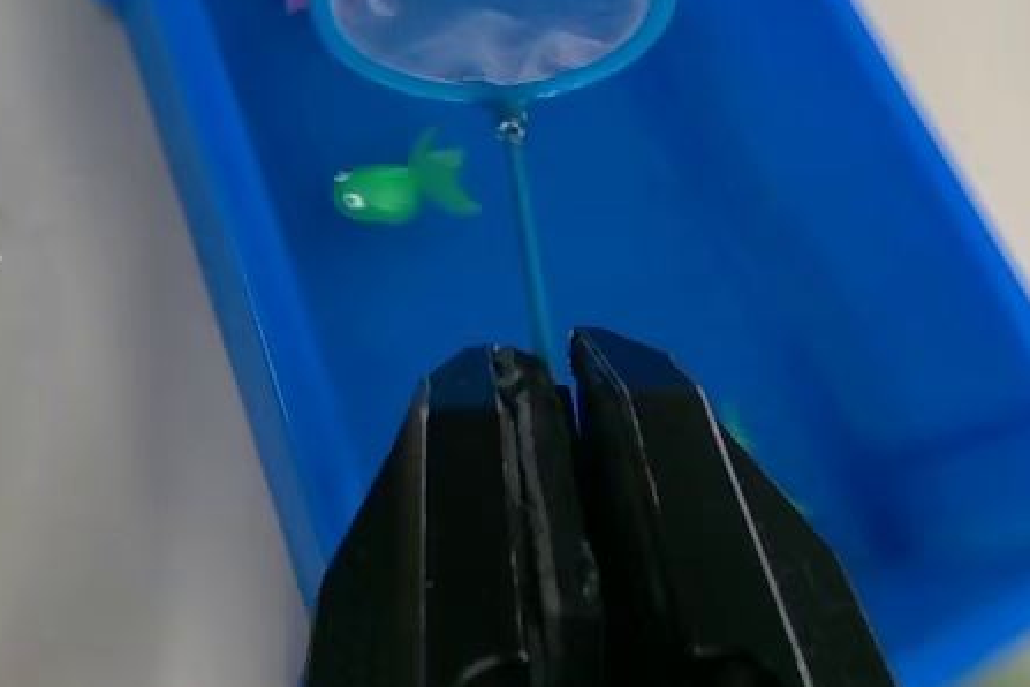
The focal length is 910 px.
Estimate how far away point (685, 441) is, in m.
0.069
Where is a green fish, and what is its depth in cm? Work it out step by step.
Pixel: (376, 194)
Edges: (335, 189), (460, 170)
Size in the image = sqrt((460 - 335)^2 + (189 - 170)^2) = 126 px
True size ≈ 3.5 cm
Distance from the camera = focal length * true size / size in the image = 910 * 3.5 / 126 = 25.3 cm
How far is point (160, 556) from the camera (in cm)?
21.4
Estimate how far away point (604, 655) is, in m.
0.065
